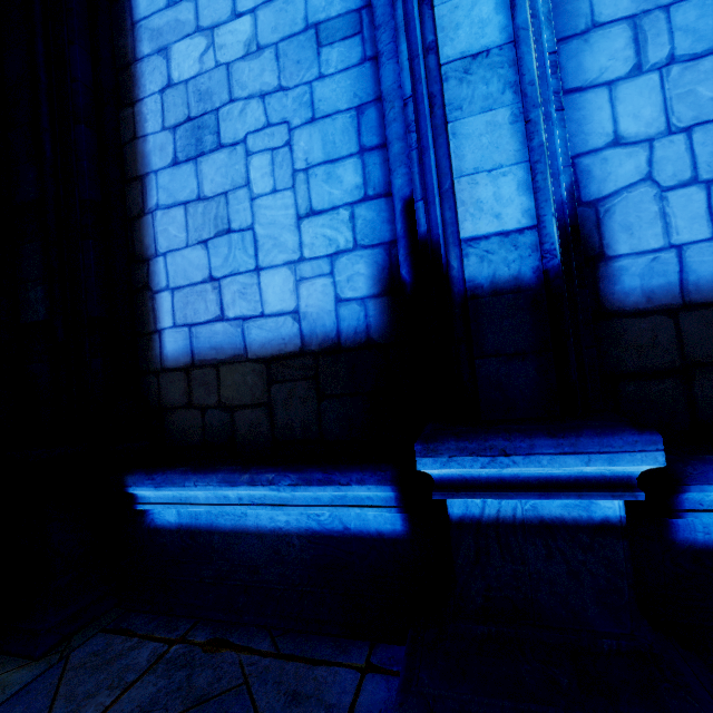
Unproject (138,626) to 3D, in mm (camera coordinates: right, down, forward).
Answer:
(-1449, 1797, 2371)

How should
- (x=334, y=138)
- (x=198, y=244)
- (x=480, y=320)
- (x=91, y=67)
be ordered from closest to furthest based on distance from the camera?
(x=480, y=320) → (x=334, y=138) → (x=198, y=244) → (x=91, y=67)

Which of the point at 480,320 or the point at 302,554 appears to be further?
the point at 302,554

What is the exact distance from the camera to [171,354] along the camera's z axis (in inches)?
117

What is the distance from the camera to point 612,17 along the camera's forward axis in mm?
2072

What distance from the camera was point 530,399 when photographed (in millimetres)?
1840

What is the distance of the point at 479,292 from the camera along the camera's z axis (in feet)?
6.29

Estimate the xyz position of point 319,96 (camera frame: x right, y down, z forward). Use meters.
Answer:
(-0.27, -1.90, 2.61)

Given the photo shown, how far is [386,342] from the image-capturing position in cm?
244

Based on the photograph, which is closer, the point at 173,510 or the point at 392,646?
the point at 392,646

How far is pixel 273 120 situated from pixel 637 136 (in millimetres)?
2392

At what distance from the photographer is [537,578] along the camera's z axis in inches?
64.0

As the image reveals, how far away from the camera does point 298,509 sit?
2.30 meters

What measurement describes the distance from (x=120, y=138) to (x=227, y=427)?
2.72m

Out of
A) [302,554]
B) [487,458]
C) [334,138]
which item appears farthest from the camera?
[334,138]

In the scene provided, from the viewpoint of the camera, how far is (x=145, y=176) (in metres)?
3.06

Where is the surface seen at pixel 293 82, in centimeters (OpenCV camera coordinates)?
(-47, -204, 266)

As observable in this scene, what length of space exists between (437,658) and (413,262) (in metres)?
2.11

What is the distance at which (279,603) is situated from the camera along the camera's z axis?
7.61 ft

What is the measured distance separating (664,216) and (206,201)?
122 inches

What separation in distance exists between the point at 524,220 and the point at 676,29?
1436mm

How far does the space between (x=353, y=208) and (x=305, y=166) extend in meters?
0.51

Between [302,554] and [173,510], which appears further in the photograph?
[173,510]
